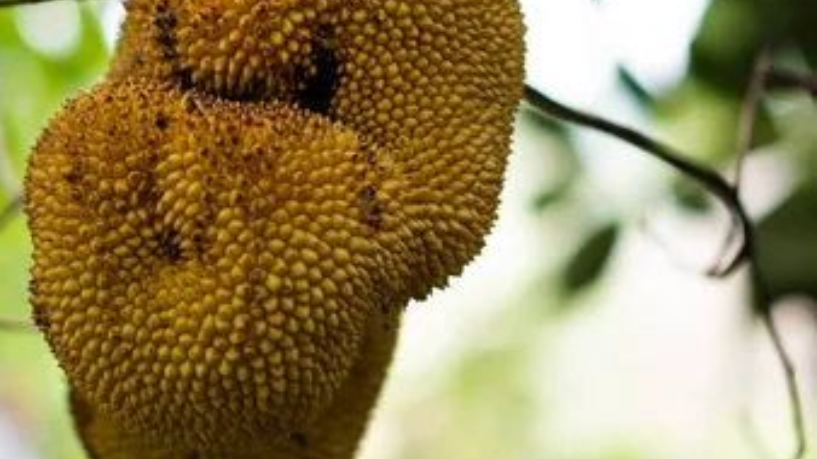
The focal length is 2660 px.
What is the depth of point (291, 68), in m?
0.966
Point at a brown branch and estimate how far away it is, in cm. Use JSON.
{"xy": [716, 271], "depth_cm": 119.2}
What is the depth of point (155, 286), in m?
0.926
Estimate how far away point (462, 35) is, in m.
0.971
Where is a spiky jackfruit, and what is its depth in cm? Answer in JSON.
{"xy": [274, 143], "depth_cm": 93.0}
